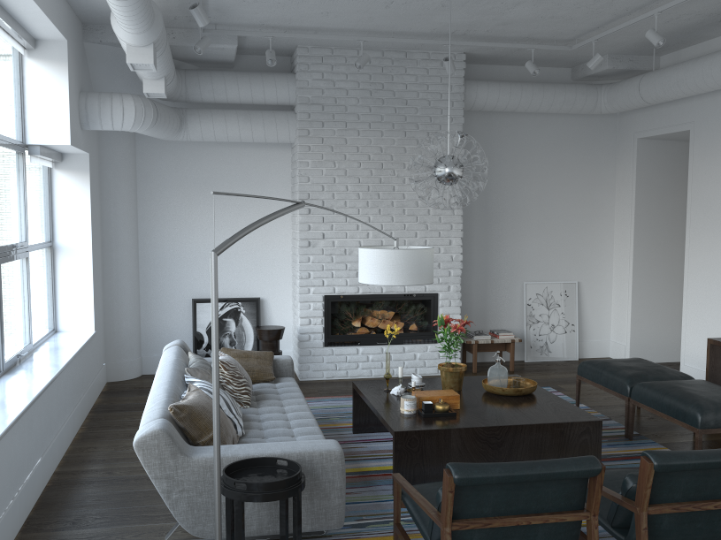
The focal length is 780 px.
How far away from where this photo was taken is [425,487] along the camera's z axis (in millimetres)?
3856

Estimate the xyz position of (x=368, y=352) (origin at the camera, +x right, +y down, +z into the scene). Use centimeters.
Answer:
(8, 82, 779)

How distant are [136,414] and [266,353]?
134cm

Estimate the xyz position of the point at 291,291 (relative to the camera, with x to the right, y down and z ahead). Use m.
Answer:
(-0.72, 0.22, 8.20)

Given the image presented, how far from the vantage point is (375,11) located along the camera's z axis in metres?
6.16

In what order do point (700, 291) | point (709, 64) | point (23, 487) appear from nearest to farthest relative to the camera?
1. point (23, 487)
2. point (709, 64)
3. point (700, 291)

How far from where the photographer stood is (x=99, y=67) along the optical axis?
6.99m

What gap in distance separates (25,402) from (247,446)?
58.5 inches

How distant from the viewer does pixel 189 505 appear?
3.62 meters

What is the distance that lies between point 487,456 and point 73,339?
12.2 ft

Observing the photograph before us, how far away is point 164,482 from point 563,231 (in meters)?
6.19

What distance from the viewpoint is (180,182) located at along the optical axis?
25.9 ft

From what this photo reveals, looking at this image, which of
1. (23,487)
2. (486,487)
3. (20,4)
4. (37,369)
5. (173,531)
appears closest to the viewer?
(486,487)

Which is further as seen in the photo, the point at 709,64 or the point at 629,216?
the point at 629,216

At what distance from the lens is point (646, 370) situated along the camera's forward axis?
5899 mm

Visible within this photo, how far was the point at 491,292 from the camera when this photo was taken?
862 cm

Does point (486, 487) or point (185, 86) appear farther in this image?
point (185, 86)

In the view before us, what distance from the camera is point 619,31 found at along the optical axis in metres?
6.82

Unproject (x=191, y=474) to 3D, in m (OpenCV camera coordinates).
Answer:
(-0.78, 0.94, 3.61)

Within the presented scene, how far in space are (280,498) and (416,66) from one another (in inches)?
211

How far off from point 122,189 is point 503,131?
4.02 meters

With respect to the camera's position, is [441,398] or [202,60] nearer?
[441,398]

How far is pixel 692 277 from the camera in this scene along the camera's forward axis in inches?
292
